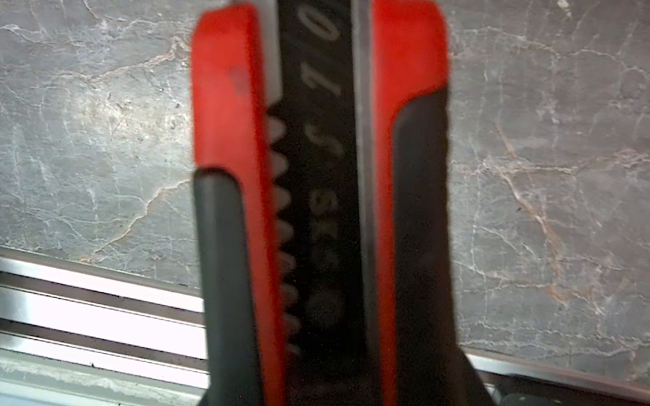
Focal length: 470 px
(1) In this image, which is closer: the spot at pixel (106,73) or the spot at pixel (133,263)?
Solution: spot at pixel (106,73)
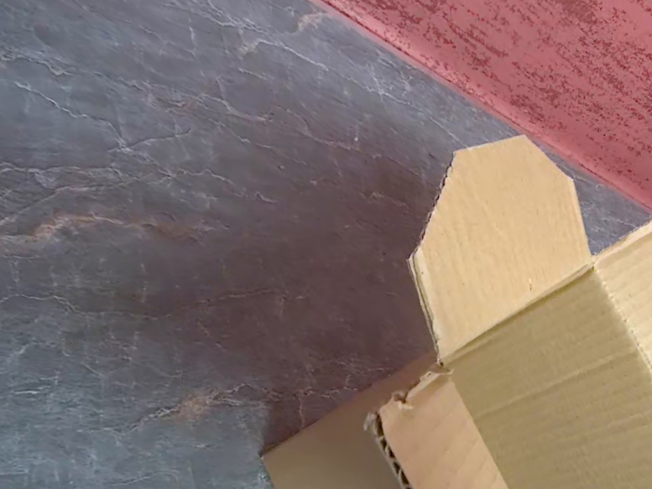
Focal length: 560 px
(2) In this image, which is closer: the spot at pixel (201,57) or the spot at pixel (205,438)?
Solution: spot at pixel (205,438)
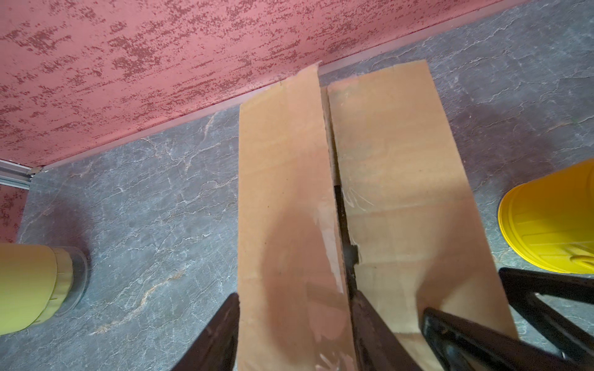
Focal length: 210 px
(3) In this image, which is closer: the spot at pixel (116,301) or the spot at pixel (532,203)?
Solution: spot at pixel (532,203)
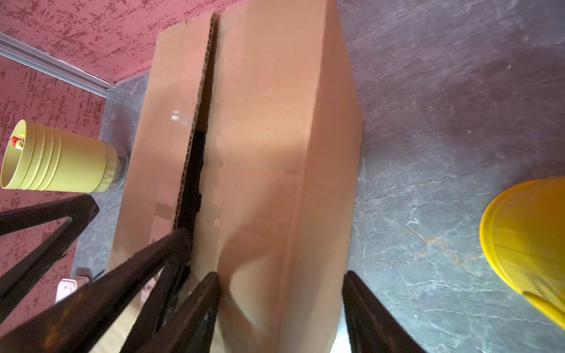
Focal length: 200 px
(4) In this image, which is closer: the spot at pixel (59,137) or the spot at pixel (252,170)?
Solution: spot at pixel (252,170)
